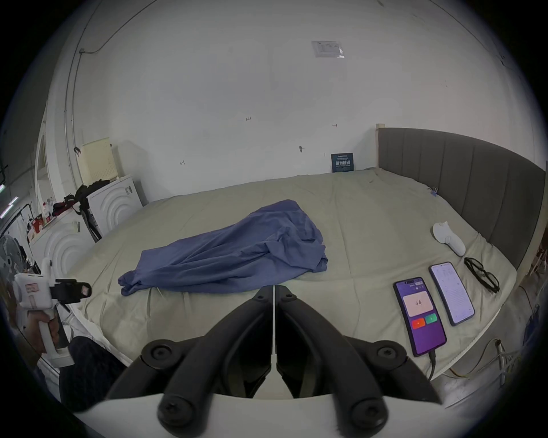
[INFO] camera-to-point [313, 177] distance (inches): 39.4
[INFO] point [332, 294] observed depth (inches): 11.1
[INFO] measured depth of point [271, 78] (inches): 33.9
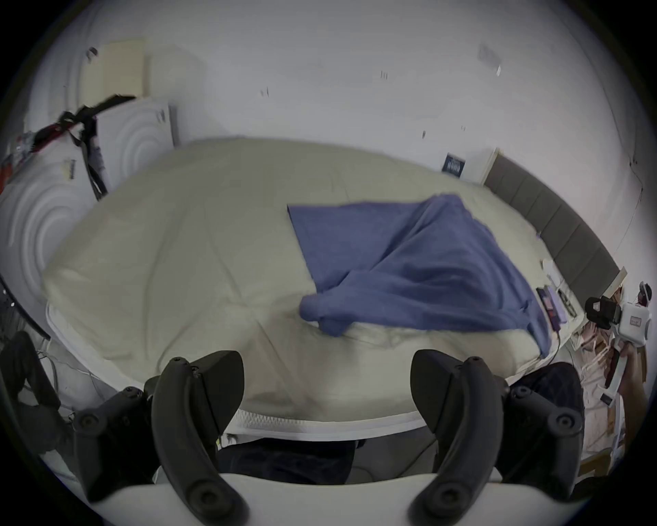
[INFO] camera-to-point [472, 190] distance (inches): 34.2
[INFO] point [229, 295] observed depth (inches): 9.7
[INFO] measured depth of point [359, 156] (inches): 32.2
